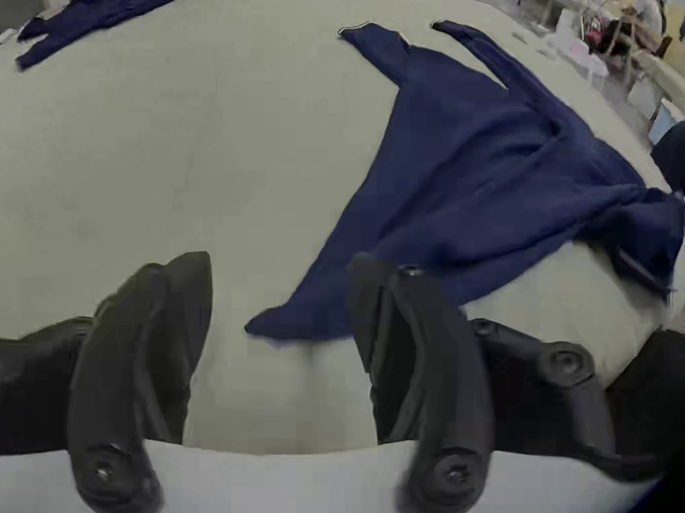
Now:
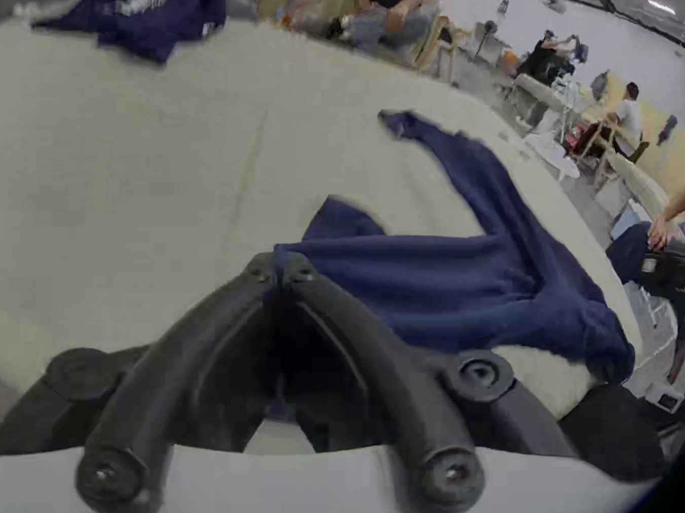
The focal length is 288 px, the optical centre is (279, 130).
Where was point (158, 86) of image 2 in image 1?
[122, 65]
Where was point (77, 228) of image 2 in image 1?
[43, 228]
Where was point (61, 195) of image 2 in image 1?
[29, 199]
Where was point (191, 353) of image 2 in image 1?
on the gripper
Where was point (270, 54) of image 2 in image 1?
[243, 2]
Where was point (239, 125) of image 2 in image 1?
[203, 79]
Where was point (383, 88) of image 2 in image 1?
[373, 7]
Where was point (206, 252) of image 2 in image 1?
[161, 227]
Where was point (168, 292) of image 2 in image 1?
[122, 278]
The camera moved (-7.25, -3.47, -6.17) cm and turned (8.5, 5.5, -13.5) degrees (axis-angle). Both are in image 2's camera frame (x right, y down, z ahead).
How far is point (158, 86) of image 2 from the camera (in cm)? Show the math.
Same point in image 1: (122, 65)
Lens distortion: too large to triangulate
Depth: about 52.5 cm
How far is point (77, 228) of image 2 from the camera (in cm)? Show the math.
Same point in image 1: (43, 228)
Lens distortion: too large to triangulate
Depth: about 24.6 cm
